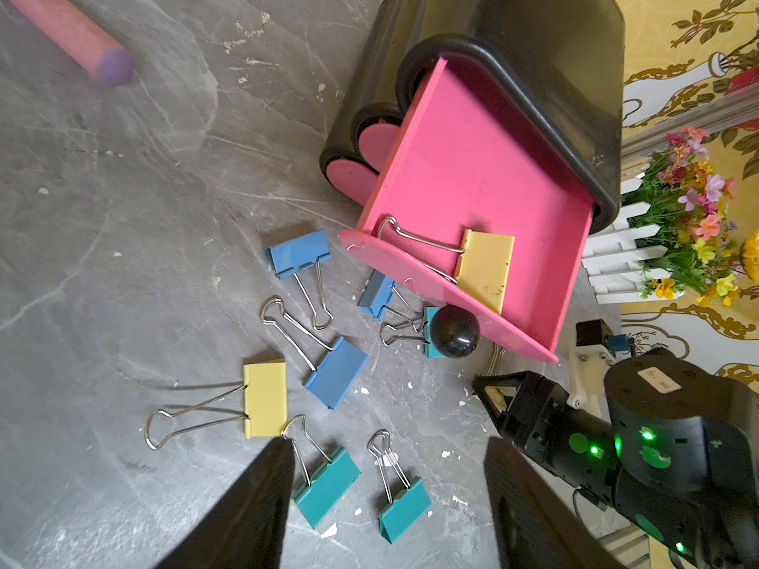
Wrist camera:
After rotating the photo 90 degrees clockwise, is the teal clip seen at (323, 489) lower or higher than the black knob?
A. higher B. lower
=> A
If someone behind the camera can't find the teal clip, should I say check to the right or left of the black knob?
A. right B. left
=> B
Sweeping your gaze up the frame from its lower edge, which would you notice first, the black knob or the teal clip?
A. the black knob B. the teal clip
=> B
